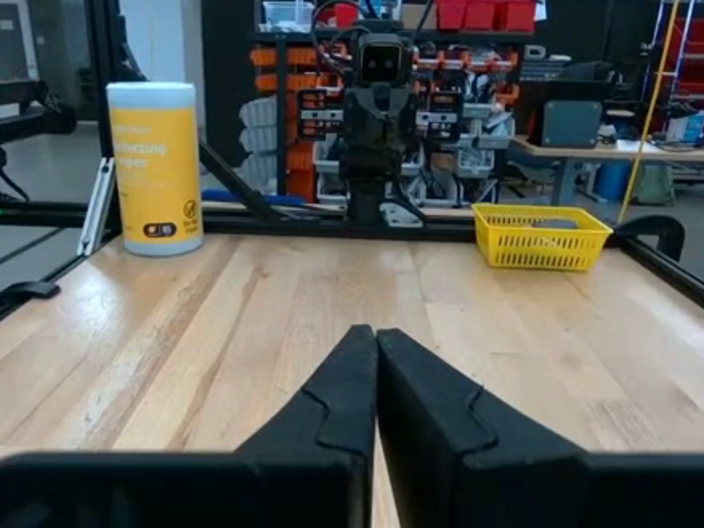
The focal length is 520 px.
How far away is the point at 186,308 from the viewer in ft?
1.701

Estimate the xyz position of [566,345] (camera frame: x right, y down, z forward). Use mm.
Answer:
(197, 76, 496)

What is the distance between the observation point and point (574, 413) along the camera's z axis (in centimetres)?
40.3

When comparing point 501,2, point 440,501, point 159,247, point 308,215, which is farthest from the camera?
point 501,2

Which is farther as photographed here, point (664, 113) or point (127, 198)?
point (664, 113)

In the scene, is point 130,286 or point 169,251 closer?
point 130,286

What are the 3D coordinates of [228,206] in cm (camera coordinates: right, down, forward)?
(-18.4, -8.6, 76.3)

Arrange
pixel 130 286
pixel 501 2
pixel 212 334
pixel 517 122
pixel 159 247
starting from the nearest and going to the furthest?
pixel 212 334 < pixel 130 286 < pixel 159 247 < pixel 501 2 < pixel 517 122

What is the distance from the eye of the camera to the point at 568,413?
40.2 cm

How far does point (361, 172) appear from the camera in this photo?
73.3 cm

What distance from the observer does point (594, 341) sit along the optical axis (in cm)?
50.9

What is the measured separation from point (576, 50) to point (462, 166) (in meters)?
1.997

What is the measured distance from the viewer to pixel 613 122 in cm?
226.9

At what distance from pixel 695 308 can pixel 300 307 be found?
0.428 metres

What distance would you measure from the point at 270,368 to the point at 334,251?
0.288 m

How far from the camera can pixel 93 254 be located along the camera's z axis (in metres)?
0.636

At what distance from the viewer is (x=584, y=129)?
2.103 meters

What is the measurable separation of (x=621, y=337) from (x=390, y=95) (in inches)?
13.18

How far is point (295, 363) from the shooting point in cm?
43.9

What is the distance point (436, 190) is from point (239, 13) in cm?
186.0

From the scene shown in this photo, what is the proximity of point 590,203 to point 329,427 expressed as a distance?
3.861m

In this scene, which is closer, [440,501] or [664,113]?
[440,501]

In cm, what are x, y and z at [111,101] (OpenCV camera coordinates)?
(-27.8, -18.7, 57.9)
